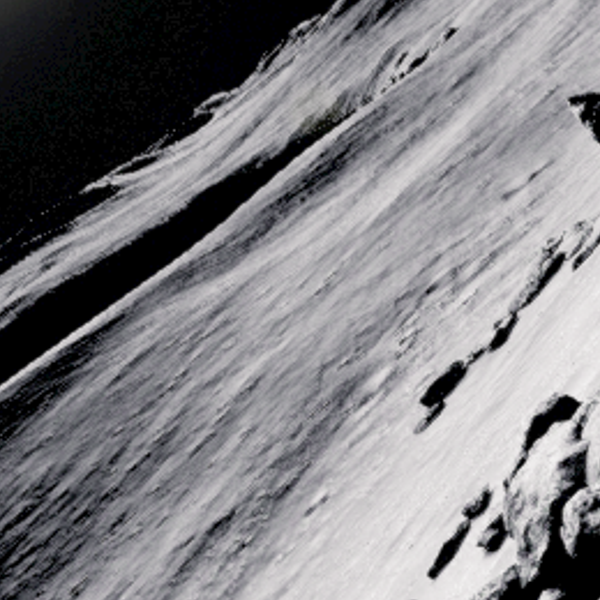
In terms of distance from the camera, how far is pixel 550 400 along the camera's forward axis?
26.0ft

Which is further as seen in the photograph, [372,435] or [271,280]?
[271,280]

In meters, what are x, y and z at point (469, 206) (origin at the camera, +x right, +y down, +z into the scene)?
(6.53, -3.59, 27.50)

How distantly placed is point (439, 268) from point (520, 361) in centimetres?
1267

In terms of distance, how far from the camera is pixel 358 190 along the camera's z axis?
53382 mm

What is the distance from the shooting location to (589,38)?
3406 centimetres

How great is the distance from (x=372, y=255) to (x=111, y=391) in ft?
76.2

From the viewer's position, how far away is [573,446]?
5.36 m

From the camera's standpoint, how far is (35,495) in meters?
43.8

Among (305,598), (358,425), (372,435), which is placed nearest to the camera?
(305,598)

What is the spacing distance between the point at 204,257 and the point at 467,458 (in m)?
59.4

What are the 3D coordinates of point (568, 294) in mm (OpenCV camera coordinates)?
(4907, -93, 12943)

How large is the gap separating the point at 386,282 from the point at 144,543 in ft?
40.4

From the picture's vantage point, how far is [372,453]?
60.5ft

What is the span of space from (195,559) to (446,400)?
38.1 ft

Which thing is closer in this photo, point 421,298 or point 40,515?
point 421,298

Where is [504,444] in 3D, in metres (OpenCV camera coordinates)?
(2.81, 1.92, 10.07)

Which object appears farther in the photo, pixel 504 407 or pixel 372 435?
pixel 372 435

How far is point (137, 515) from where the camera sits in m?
31.5

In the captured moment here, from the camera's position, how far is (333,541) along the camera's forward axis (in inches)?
630

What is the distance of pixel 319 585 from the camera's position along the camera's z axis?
14.8 meters

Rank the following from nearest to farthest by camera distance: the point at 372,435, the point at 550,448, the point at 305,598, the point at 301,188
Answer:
the point at 550,448
the point at 305,598
the point at 372,435
the point at 301,188

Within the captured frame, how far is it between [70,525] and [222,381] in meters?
8.81
